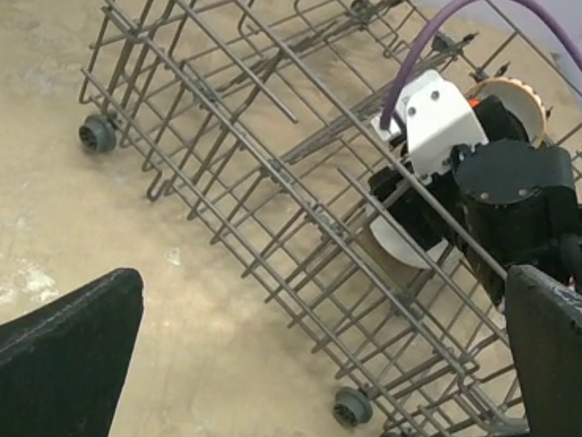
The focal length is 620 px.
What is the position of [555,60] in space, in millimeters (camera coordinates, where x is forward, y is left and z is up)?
(1136, -519, 308)

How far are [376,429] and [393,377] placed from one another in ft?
0.17

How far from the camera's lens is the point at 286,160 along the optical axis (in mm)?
675

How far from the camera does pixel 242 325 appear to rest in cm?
55.3

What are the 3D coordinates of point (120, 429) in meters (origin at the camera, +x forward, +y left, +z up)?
(0.469, 0.122, -0.152)

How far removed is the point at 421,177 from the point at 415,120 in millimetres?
43

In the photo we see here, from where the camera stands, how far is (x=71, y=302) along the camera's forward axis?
123 mm

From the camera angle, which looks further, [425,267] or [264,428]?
[425,267]

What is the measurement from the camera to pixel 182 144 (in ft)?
2.07

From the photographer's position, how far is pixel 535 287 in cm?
12.2

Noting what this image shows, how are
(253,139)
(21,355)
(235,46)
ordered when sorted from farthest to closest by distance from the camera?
(235,46), (253,139), (21,355)

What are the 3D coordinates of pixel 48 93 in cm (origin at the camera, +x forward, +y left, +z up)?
(59.4, 22.7, 11.8)

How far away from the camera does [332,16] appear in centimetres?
85.6

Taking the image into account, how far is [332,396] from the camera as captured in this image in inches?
21.67

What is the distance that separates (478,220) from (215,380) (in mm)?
267

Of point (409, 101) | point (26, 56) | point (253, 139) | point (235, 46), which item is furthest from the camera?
point (235, 46)

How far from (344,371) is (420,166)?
0.732 ft

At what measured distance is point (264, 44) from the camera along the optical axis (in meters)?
0.76

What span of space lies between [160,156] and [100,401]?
0.46 m

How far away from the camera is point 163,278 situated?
0.55 m

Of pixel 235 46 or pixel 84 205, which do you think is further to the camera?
pixel 235 46

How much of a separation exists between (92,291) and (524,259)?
0.995 feet

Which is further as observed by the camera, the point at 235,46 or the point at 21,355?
the point at 235,46
